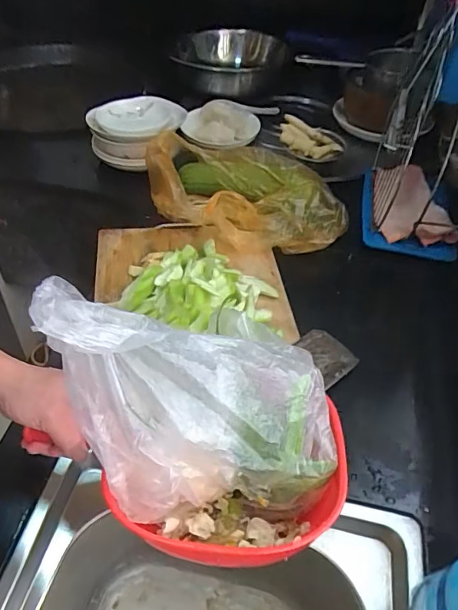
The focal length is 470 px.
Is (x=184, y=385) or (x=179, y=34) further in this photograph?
(x=179, y=34)

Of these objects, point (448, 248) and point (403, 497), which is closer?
point (403, 497)

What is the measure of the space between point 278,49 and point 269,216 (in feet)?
2.22

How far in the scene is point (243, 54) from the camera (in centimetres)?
127.4

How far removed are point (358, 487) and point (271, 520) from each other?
170 millimetres

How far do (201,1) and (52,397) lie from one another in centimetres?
103.0

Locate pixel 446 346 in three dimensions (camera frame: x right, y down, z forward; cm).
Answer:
(29.8, 5.9, 66.5)

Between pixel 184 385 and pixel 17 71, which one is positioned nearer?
pixel 184 385

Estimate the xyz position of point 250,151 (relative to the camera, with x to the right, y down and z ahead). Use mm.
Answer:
(37, -271, 867)

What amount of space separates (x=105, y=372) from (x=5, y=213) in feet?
2.84

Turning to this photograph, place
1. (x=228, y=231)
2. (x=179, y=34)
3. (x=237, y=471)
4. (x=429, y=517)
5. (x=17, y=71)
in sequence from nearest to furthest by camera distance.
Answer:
(x=237, y=471) → (x=429, y=517) → (x=228, y=231) → (x=179, y=34) → (x=17, y=71)

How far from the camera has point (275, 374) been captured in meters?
0.37

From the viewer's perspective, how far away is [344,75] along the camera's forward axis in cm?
105.0

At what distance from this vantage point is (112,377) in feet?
1.05

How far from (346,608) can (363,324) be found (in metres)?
0.39

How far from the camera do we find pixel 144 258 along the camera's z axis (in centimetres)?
72.8

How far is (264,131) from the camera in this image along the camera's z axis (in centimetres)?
106.1

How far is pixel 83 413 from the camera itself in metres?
0.33

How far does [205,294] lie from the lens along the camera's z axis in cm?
60.4

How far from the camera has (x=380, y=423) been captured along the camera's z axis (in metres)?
0.59

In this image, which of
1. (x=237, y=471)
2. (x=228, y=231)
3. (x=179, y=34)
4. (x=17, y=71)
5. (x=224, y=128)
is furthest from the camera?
(x=17, y=71)

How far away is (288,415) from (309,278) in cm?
43.3

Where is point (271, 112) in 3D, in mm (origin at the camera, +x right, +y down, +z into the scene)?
(90, -415, 1067)
